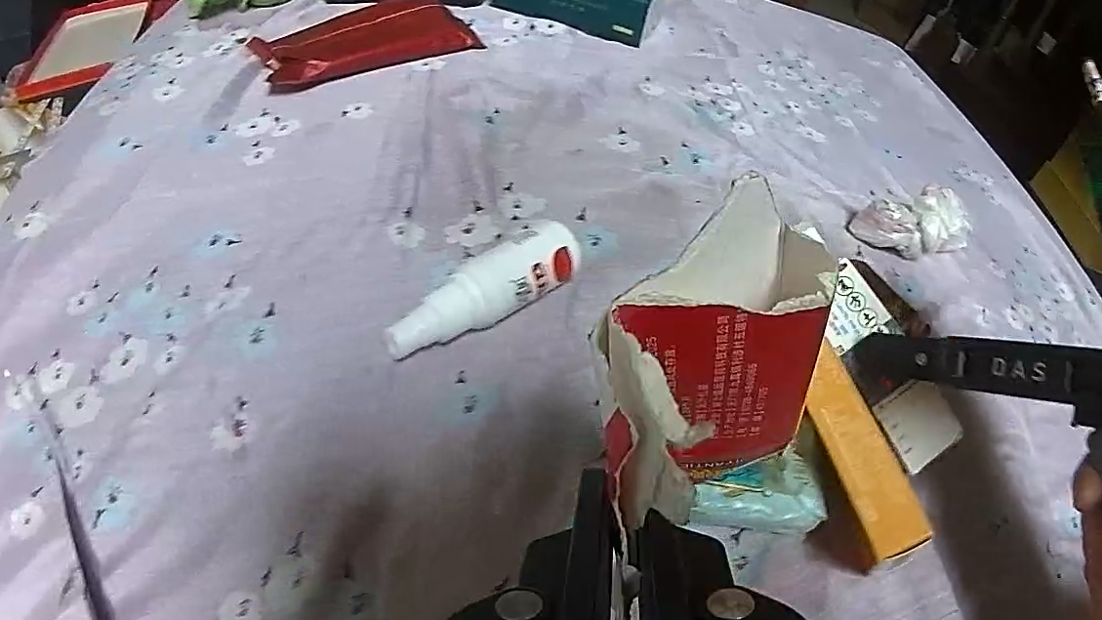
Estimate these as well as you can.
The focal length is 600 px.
Q1. Compared with panning right, does panning the camera left carry more or less chance of the red pouch blocking the middle of the view?
A) less
B) more
A1. B)

Q2. Would an on-camera flash light the red pouch less strongly than the white spray bottle at pixel (490, 286)?
A) no
B) yes
A2. B)

Q3. Reading the photo as a north-up map, which of the white spray bottle at pixel (490, 286) or the red pouch would you reach first when walking in from its southern edge?
A) the red pouch
B) the white spray bottle
A3. B)

Q4. To put the red pouch dead centre, is aiming the camera a bit more to the right the correct fix?
A) yes
B) no
A4. B)

